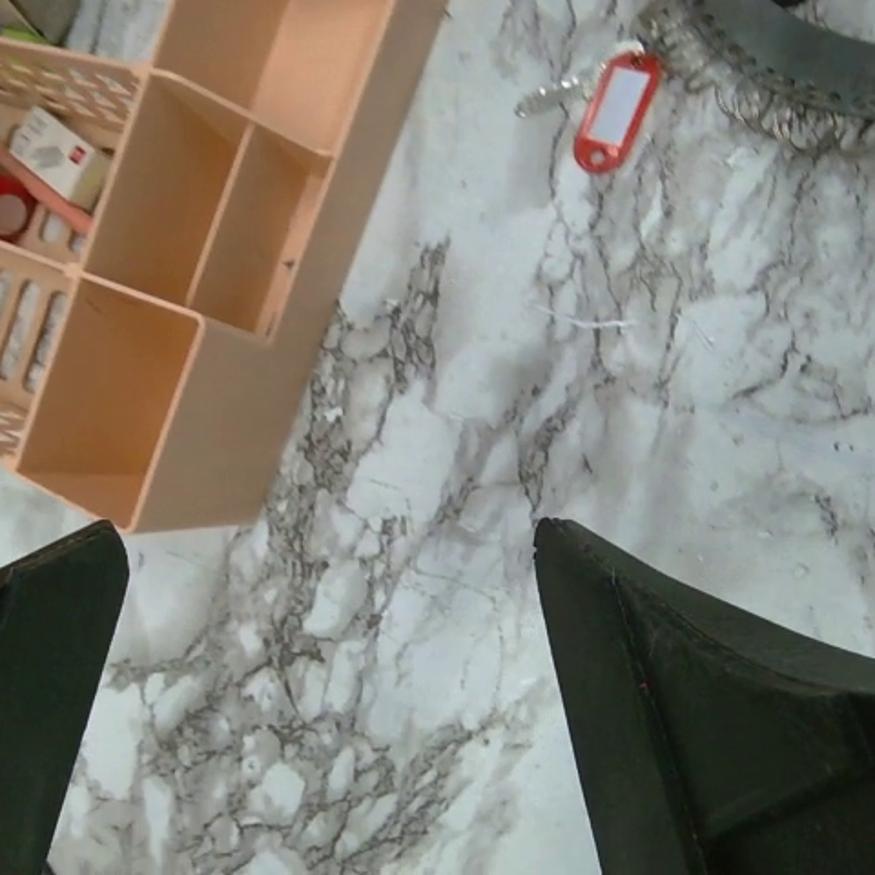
open gripper how much for the red-tagged key in mm? Just the number. Answer: 23
Please, the length of the red-tagged key in mm? Just the number. Answer: 51
Estimate how far from the lens the red-tagged key is. (in mm) Just the number. Answer: 286
How far does the organizer lie from the point of view of this shot in mm? Just the number. Answer: 309
